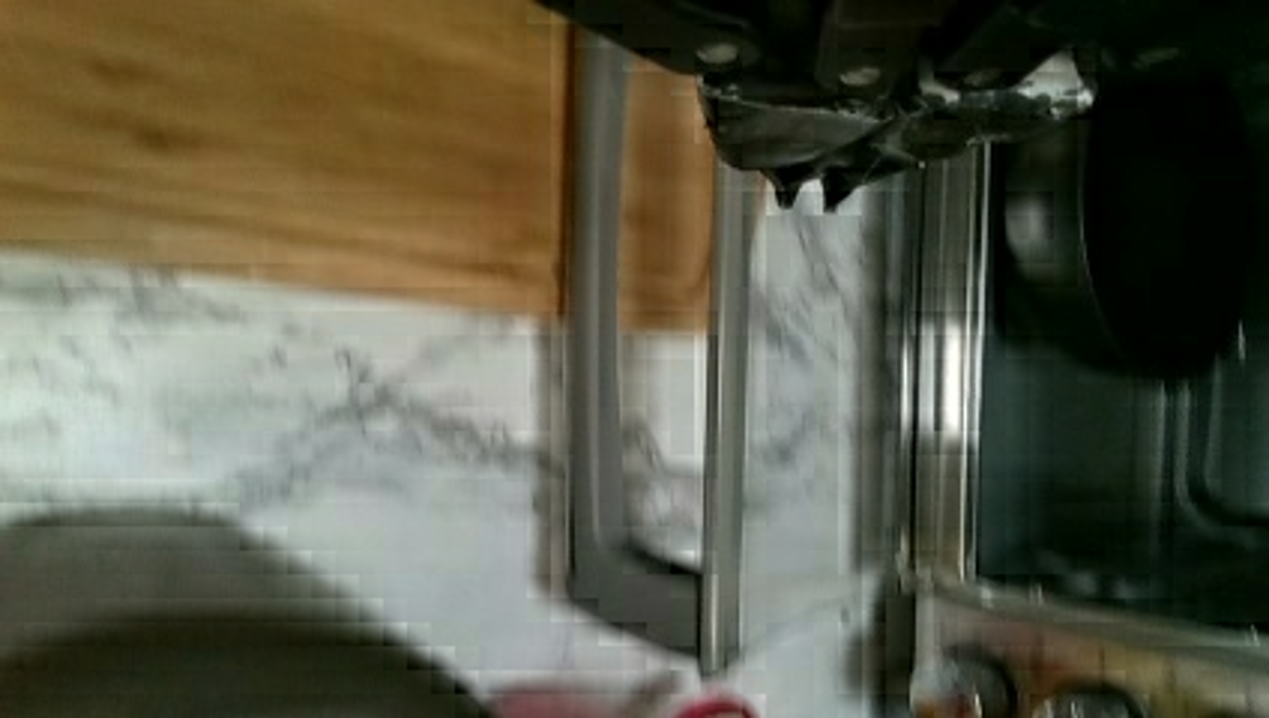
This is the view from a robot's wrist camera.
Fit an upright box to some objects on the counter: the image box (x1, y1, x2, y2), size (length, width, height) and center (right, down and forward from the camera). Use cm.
1. gray metal frame: [566, 36, 754, 673]; [20.5, 3.7, 8.2]; [-0.2, -0.7, 31.8] cm

